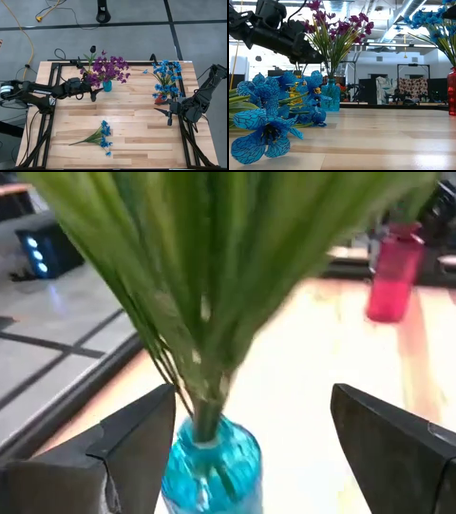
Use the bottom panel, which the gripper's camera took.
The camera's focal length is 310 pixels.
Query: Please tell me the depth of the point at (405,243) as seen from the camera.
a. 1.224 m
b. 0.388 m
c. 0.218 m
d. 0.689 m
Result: b.
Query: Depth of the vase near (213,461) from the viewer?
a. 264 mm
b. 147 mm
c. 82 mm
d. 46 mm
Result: b.
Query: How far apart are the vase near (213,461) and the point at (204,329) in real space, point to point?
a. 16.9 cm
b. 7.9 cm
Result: b.
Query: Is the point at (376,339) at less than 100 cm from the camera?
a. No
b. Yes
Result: b.
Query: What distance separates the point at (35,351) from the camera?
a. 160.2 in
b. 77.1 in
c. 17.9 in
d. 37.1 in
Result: b.
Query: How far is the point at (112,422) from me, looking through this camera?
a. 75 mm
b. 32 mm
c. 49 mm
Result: a.
